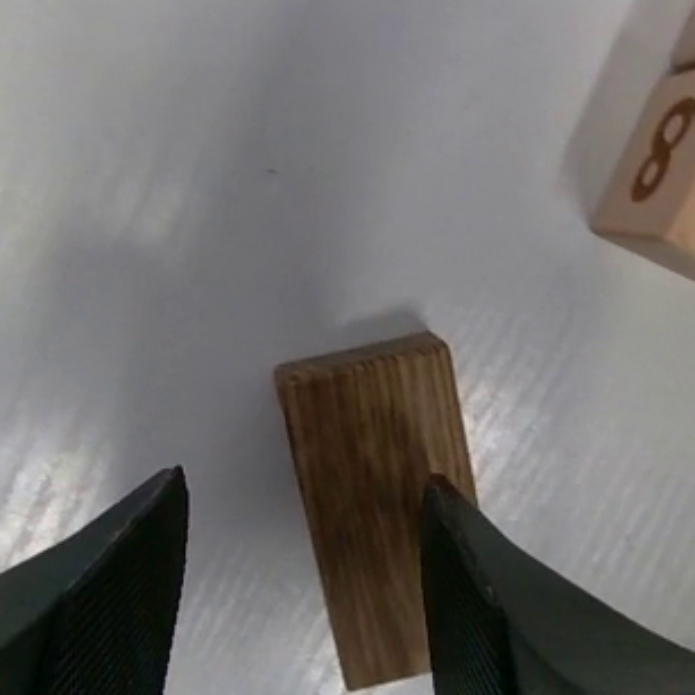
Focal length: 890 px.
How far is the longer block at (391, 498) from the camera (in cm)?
16.3
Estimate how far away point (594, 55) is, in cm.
15.2
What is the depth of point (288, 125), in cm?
14.9
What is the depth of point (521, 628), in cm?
8.2
